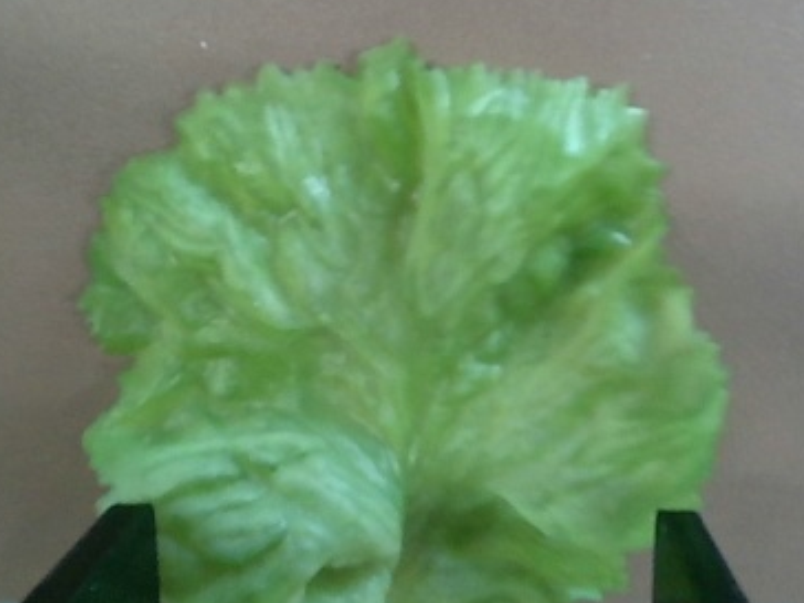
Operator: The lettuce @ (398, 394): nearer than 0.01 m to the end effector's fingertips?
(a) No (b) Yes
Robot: (a)
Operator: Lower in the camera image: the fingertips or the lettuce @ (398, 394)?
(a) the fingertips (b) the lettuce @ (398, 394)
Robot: (a)
